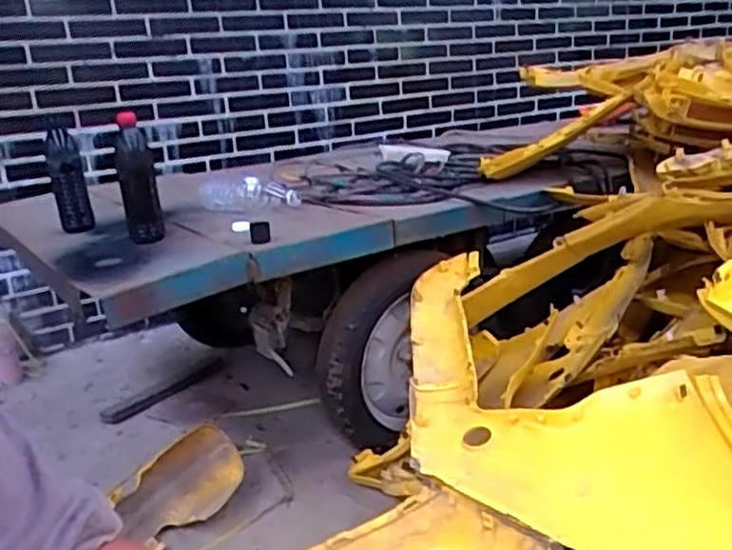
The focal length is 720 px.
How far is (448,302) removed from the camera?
4.645ft

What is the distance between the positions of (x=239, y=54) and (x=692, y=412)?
6.056 ft

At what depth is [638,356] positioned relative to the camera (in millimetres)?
1300

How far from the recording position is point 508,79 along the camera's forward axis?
8.720 feet

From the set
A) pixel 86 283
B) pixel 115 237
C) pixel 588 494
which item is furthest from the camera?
pixel 115 237

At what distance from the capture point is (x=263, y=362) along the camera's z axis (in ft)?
6.676

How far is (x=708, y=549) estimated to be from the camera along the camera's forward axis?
0.826 m

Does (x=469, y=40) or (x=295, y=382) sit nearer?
(x=295, y=382)

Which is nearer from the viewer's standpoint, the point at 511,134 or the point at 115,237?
the point at 115,237

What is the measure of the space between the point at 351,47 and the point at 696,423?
1.756m

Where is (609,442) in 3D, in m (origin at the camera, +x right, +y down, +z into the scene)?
(0.345, 0.238, 1.020)

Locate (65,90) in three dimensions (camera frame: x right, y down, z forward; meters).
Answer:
(-0.914, -0.559, 2.186)

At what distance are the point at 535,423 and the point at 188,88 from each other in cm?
172.5

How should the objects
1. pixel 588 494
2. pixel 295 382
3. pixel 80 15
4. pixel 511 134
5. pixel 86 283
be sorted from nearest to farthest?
1. pixel 588 494
2. pixel 86 283
3. pixel 295 382
4. pixel 80 15
5. pixel 511 134

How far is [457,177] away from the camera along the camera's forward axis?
161.9 centimetres

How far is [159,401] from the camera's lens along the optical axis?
1994 millimetres

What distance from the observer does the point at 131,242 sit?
132.3 cm

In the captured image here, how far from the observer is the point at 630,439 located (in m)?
1.013

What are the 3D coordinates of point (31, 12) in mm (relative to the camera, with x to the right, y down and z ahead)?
(-957, -750, 2062)

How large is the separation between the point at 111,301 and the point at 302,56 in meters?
1.556

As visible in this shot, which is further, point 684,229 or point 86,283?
point 684,229

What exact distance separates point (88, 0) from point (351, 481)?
63.79 inches

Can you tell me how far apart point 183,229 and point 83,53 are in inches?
44.59
